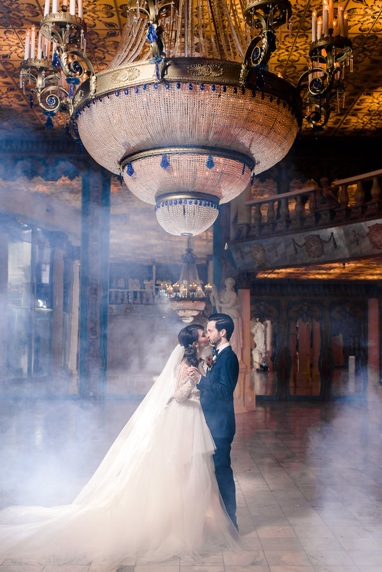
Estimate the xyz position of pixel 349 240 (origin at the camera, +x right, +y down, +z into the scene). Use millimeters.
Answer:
(2473, -714, 7430)

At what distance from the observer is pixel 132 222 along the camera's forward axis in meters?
15.4

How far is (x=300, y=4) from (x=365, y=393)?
8.72 metres

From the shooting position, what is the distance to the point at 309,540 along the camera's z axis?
3.76 meters

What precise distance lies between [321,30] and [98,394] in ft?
25.2

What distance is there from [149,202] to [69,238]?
12.7m

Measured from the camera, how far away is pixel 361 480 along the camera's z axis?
17.7 ft

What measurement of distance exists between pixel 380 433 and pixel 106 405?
5.16 metres

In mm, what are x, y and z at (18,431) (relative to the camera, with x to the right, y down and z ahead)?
(-2687, 2275, 7445)

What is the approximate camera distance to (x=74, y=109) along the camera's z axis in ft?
9.64

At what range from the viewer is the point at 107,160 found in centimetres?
317

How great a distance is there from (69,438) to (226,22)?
19.6 feet

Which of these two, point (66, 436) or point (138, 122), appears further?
point (66, 436)

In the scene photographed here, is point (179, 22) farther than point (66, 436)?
No

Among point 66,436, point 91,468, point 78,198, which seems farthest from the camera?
point 78,198

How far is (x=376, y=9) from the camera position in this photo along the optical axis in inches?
222

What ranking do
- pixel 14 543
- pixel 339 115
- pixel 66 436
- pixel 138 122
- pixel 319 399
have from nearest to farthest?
pixel 138 122, pixel 14 543, pixel 66 436, pixel 339 115, pixel 319 399

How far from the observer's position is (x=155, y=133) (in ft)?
9.03

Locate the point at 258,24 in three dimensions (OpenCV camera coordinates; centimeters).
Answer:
(40, -156, 284)

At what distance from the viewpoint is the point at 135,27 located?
10.6 feet

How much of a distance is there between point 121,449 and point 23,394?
7.03 metres

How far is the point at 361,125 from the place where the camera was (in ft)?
29.3

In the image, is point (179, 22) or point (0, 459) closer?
point (179, 22)
